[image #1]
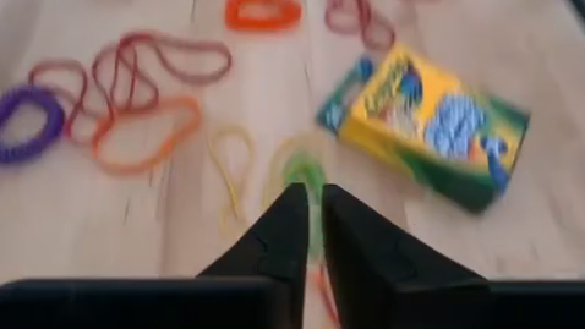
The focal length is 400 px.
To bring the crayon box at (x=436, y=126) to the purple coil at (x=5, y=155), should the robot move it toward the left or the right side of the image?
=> Left
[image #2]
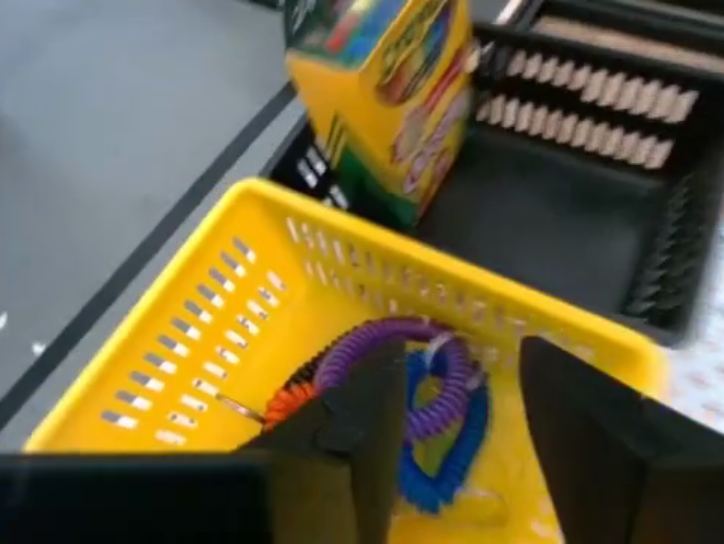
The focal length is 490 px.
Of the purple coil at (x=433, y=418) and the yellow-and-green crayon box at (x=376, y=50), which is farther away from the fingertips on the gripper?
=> The yellow-and-green crayon box
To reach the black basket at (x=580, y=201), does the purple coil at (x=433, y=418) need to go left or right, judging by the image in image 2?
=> Right
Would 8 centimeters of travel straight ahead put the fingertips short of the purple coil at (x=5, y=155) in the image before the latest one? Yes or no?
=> Yes
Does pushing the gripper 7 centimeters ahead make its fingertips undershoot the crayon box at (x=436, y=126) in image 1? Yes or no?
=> Yes
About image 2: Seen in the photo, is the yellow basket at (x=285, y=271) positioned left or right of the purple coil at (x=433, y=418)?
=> Left
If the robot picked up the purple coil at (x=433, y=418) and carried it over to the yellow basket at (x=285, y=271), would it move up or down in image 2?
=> Up
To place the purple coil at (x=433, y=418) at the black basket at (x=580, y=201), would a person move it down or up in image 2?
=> Up
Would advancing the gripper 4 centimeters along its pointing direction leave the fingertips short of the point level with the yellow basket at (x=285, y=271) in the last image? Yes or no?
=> Yes
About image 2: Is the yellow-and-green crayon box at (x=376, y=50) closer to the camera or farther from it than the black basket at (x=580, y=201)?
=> Closer
